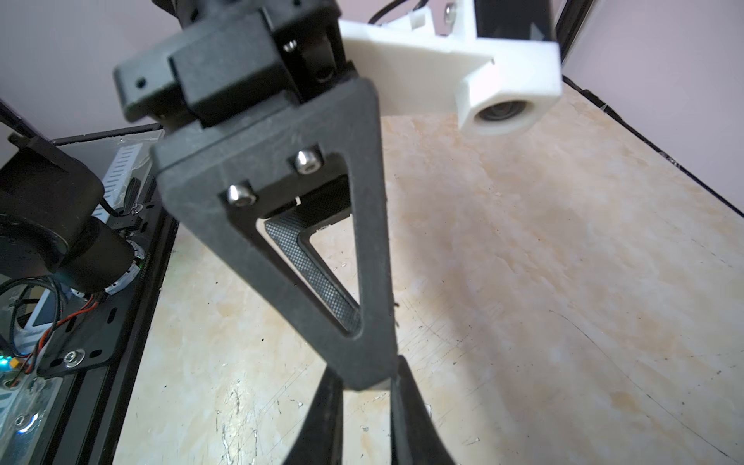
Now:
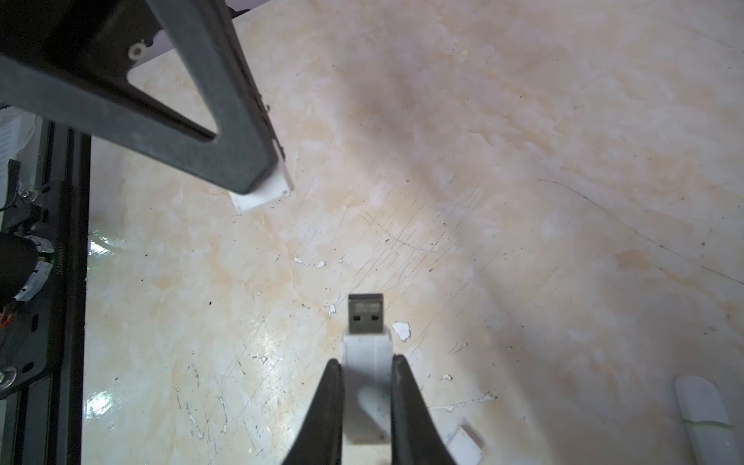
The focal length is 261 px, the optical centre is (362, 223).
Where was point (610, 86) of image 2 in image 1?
[609, 251]
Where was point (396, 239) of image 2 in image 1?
[428, 327]
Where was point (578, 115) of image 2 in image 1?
[584, 267]
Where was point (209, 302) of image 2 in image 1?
[262, 339]
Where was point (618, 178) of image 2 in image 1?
[613, 327]
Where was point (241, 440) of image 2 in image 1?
out of view
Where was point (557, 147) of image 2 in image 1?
[565, 287]
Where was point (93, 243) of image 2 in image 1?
[174, 260]
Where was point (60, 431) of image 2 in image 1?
[104, 423]
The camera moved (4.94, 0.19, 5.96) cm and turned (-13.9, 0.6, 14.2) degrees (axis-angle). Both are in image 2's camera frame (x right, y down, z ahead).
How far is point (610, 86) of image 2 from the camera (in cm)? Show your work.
In image 1: (609, 251)
Lens distortion: small, but non-square pixels can throw off triangulation
Estimated depth ≈ 23.2 cm
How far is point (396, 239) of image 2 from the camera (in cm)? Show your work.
In image 1: (428, 327)
Lens distortion: small
With the camera's turn undone = (428, 327) rotated by (13.9, -0.6, -14.2) degrees = (436, 242)
Parallax in x = 436 − 396 = 40 px
Pixels from centre = 436 − 362 = 74 px
Depth = (focal length × move right − pixels from centre × move ahead) ÷ parallax = (261 × 4.94 − 74 × 5.96) ÷ 40 = (1289.34 − 441.04) ÷ 40 = 848.3 ÷ 40 = 21.2 cm
